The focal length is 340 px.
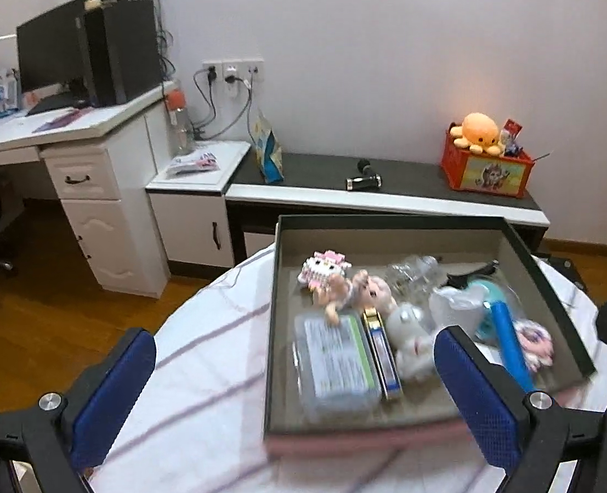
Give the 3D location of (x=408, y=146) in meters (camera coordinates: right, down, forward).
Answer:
(0.424, -0.400, 1.277)

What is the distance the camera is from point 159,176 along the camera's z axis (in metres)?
1.131

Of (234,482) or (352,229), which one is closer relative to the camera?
(234,482)

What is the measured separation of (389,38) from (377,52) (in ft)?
0.242

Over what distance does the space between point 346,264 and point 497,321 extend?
166 millimetres

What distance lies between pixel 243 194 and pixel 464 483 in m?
1.022

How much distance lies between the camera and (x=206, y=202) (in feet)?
3.598

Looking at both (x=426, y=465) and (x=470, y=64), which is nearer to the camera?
(x=426, y=465)

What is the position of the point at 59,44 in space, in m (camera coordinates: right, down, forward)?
(-1.008, -0.827, 0.938)

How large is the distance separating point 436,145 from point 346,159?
382mm

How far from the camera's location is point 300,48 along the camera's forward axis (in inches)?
42.88

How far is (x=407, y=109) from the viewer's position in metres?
1.188

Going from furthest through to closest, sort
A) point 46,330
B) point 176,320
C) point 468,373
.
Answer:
1. point 46,330
2. point 176,320
3. point 468,373

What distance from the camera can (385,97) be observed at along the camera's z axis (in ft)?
3.840

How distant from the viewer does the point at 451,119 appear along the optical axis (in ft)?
3.877

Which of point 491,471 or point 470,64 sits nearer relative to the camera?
point 491,471

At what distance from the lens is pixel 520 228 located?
1015 mm

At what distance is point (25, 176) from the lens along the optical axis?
5.402ft

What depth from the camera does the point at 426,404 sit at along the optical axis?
9.76 inches

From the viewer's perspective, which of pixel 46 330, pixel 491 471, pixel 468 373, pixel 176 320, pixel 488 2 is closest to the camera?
pixel 468 373

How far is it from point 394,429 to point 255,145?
3.835 feet

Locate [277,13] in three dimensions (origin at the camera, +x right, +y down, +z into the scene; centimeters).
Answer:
(-8.9, -84.0, 101.1)

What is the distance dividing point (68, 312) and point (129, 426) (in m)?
1.271
